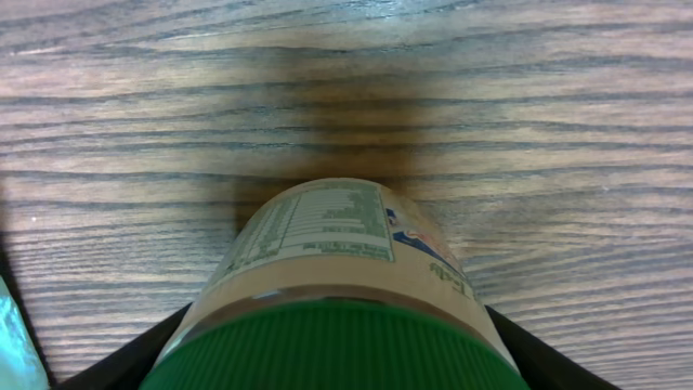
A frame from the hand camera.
1. Looking at this photo, would you say the point at <283, 130> is nearer to the camera than the point at <107, 336>?
yep
2. Check: the point at <383, 60> nearer than 7 inches to camera?
yep
3. Which one is deeper in the image, the point at <646, 163> or the point at <537, 372>?
The more distant is the point at <646, 163>.
4. Length of the straight line joining the point at <229, 99> and the point at <537, 372>?
I get 3.8 inches.
5. How much distance lies between the point at <646, 163> and the point at <283, 130>, point to point?
That's roughly 4.2 inches.
